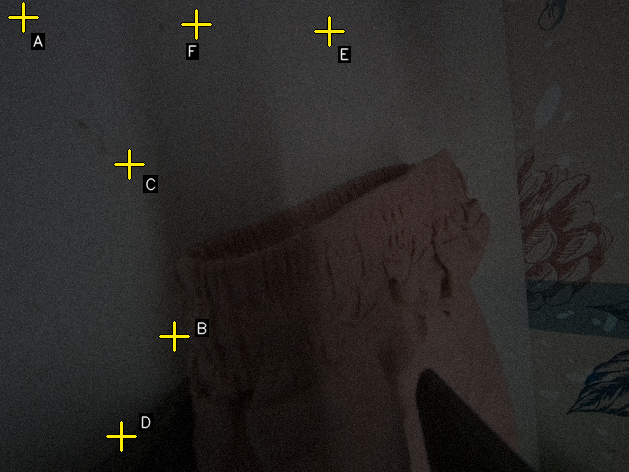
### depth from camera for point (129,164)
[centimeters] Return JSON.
{"answer_cm": 8.5}

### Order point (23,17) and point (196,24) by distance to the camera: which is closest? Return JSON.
{"answer": "point (23,17)"}

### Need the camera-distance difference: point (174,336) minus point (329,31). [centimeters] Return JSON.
{"answer_cm": -5.7}

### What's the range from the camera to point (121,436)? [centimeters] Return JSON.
{"answer_cm": 8.3}

